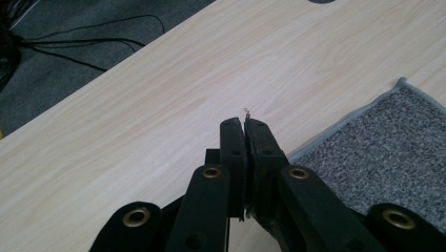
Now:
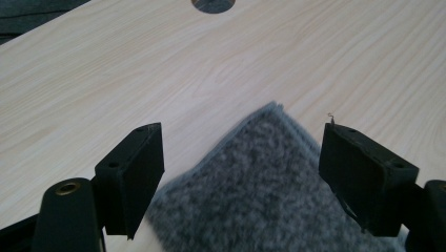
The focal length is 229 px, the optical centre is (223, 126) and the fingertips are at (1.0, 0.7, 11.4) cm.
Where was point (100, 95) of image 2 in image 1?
[239, 72]
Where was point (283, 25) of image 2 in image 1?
[392, 9]
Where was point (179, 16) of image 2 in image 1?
[293, 7]
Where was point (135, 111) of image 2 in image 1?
[269, 84]
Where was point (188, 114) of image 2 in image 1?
[315, 87]
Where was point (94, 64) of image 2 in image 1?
[230, 49]
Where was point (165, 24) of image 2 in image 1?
[283, 15]
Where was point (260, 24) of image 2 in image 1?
[369, 9]
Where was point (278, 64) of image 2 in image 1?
[391, 43]
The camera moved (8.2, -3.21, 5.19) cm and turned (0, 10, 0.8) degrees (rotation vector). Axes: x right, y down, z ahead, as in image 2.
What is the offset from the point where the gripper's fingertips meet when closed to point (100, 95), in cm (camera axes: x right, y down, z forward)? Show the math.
Same point in image 1: (239, 72)
Lens distortion: small
With the camera's turn undone = (239, 72) rotated by (0, -10, -0.8) degrees = (198, 72)
Parallax in x = 198 - 100 = 98 px
Pixels from centre = 198 - 223 = -25 px
Depth = (focal length * move right - pixels from centre * move ahead) / parallax = (229 * 8.2 - (-25) * 5.19) / 98 = (1877.8 - (-129.75)) / 98 = 2007.55 / 98 = 20.5 cm
Right of the camera = (x - centre x) * depth / focal length = (100 - 223) * 20.5 / 229 = -11.0 cm
Down from the camera = (y - centre y) * depth / focal length = (95 - 126) * 20.5 / 229 = -2.8 cm
From the fingertips = (right, down, depth) - fingertips = (-11.0, -2.8, 20.5) - (1.0, 0.7, 11.4) = (-12.0, -3.5, 9.1) cm
Between the fingers? no
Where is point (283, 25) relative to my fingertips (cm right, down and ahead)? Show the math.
Same point in image 1: (392, 9)
Lens distortion: small
With the camera's turn undone = (392, 9) rotated by (0, -10, -0.8) degrees = (335, 19)
Parallax in x = 335 - 283 = 52 px
Pixels from centre = 335 - 223 = 112 px
Depth = (focal length * move right - pixels from centre * move ahead) / parallax = (229 * 8.2 - 112 * 5.19) / 52 = (1877.8 - 581.28) / 52 = 1296.52 / 52 = 24.9 cm
Right of the camera = (x - centre x) * depth / focal length = (283 - 223) * 24.9 / 229 = 6.5 cm
Down from the camera = (y - centre y) * depth / focal length = (25 - 126) * 24.9 / 229 = -11.0 cm
From the fingertips = (right, down, depth) - fingertips = (6.5, -11.0, 24.9) - (1.0, 0.7, 11.4) = (5.5, -11.7, 13.5) cm
Between the fingers? no
